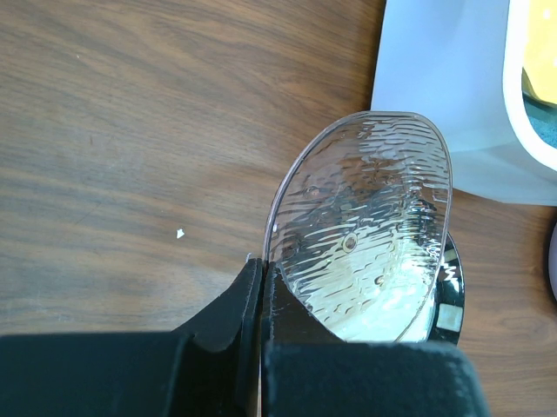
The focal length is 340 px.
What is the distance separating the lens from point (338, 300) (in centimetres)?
17.4

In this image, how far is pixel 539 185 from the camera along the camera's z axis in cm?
24.5

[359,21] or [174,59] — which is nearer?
[174,59]

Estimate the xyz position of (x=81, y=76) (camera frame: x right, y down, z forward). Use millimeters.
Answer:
(-145, -96, 240)

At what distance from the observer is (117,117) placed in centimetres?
24.9

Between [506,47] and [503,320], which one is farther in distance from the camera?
[503,320]

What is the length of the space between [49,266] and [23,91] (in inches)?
4.71

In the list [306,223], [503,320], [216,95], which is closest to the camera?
[306,223]

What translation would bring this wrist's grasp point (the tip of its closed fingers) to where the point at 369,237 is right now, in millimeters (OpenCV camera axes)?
(54, -10, 36)

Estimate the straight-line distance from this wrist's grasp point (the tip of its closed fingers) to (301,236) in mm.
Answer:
21

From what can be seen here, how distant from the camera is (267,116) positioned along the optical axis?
0.299 meters

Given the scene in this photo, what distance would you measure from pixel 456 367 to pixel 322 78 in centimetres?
32.4

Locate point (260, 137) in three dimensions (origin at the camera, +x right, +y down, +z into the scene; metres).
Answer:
(-0.021, -0.064, 0.297)

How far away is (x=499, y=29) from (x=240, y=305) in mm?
199

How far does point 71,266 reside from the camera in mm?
237

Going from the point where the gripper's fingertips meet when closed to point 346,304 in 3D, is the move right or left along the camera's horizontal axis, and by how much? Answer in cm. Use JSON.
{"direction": "right", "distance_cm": 4.1}

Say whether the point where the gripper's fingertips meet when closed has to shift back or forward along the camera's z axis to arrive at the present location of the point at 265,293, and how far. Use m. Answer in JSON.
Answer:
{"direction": "back", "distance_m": 0.043}

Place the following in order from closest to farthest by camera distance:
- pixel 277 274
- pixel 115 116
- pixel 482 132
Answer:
pixel 277 274 → pixel 482 132 → pixel 115 116

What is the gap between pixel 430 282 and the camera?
21.4 cm

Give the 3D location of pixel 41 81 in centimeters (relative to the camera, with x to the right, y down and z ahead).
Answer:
(-16.7, -9.0, 23.0)

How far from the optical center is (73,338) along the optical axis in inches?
1.32

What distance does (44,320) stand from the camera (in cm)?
23.0

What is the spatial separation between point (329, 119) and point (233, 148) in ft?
0.332

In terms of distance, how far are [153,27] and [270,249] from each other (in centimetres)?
22.1

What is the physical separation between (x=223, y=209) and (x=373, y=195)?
0.141 metres

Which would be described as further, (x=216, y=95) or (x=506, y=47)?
(x=216, y=95)

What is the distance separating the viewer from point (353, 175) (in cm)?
16.9
